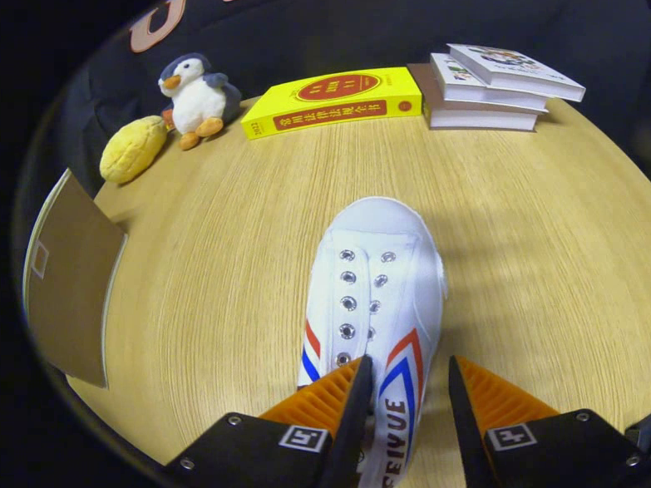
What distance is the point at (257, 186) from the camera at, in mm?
311
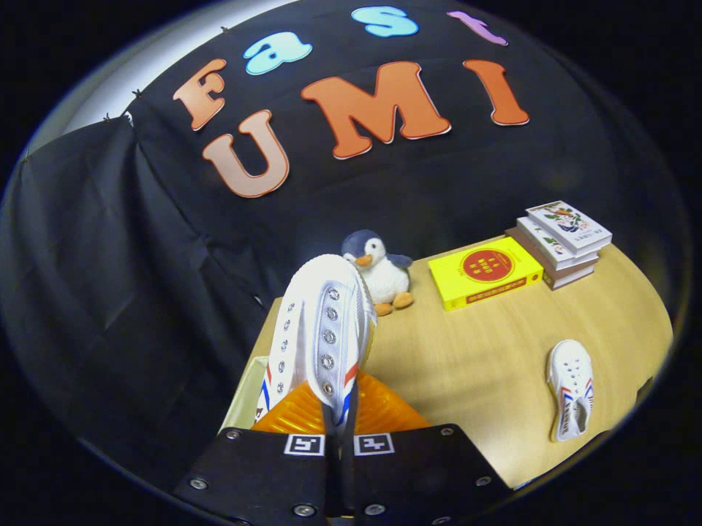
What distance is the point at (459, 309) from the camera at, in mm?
495
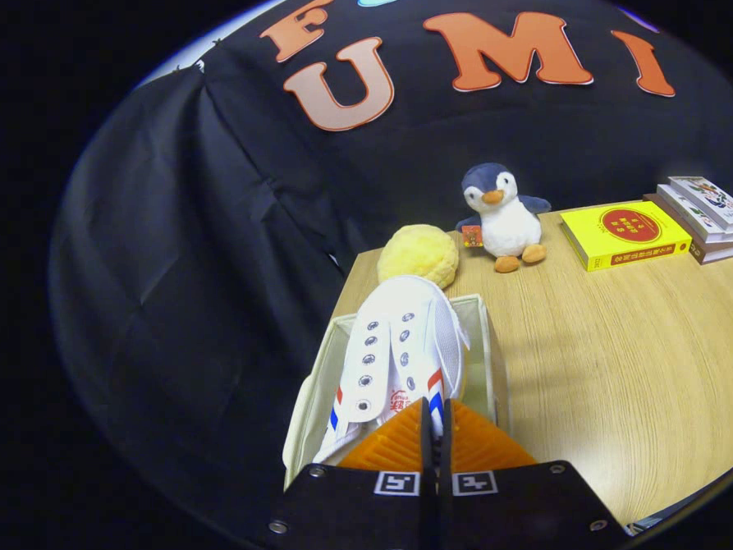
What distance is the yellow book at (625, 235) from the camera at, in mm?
328
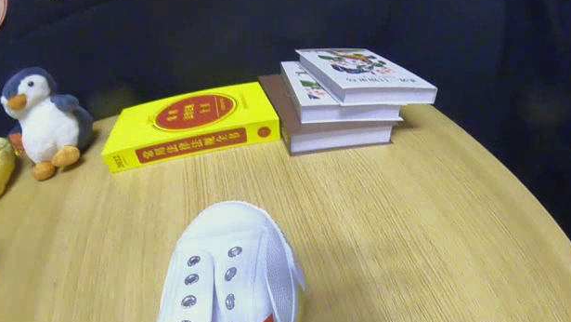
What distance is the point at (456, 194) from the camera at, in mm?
348
